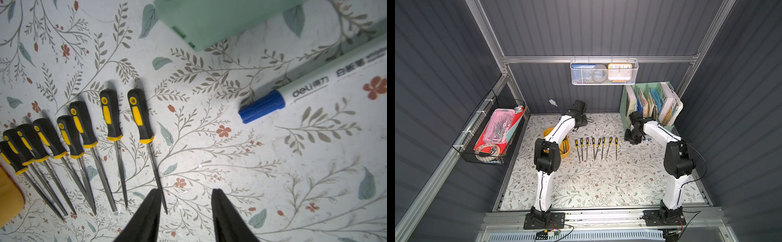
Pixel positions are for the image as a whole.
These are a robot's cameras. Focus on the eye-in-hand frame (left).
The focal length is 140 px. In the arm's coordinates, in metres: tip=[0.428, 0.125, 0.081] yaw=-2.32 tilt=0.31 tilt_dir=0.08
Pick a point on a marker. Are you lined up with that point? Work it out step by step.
Marker: pixel (303, 88)
Where the gripper would land: (202, 147)
Offset right in the picture ≈ 0.085 m
Offset up in the picture ≈ 0.068 m
Picture right, in the arm's axes = (cos(yaw), sin(yaw)) = (cos(-2.32), sin(-2.32)) = (-0.681, -0.732)
Picture up, in the arm's axes = (-sin(yaw), cos(yaw)) = (0.732, -0.681)
Move = offset right · picture right + offset up · picture up = 0.085 · (-0.681, -0.732) + 0.068 · (0.732, -0.681) = (-0.008, -0.109) m
New position = tip + move = (0.428, 0.125) + (-0.008, -0.109) = (0.420, 0.016) m
Distance to move = √((-0.008)² + (-0.109)²) = 0.109 m
Lined up (within 0.02 m)? 0.109 ≥ 0.02, so no
